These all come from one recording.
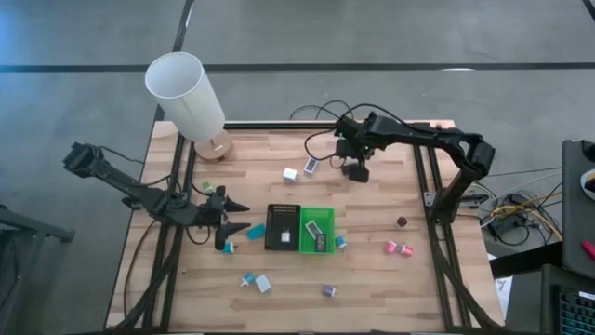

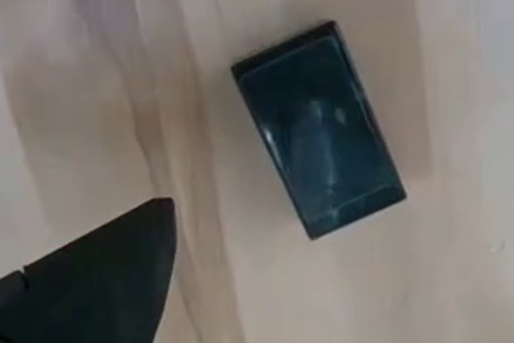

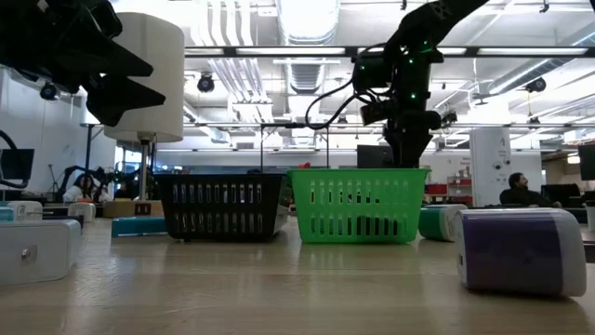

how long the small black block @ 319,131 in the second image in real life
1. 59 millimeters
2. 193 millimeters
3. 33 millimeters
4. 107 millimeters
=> 1.
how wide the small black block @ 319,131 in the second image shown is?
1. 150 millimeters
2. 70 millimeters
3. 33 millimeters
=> 3.
